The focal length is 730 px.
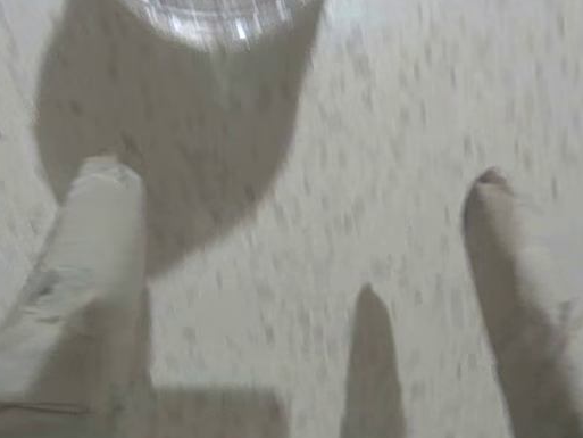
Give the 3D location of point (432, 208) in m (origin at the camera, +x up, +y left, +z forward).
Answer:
(0.002, -0.036, 0.191)

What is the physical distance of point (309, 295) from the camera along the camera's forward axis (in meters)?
0.190

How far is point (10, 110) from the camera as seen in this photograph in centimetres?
18.6

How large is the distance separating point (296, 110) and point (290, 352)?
62 mm

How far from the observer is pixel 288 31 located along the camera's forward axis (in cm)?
18.8

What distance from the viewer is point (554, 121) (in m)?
0.191

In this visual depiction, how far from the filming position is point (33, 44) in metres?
0.185

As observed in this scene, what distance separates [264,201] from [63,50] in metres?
0.064

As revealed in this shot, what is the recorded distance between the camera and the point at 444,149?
191 mm

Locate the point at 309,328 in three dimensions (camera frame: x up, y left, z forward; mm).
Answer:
(-28, -4, 191)

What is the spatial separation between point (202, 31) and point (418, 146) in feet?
0.204

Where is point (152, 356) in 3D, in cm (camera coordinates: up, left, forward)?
(-3.6, 3.7, 18.9)

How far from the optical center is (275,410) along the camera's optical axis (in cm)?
19.1

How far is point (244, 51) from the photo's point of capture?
18.8cm

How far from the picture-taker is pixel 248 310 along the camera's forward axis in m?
0.190

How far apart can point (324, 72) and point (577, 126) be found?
0.216ft

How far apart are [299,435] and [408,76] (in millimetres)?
97

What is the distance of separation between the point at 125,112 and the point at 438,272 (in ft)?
0.296
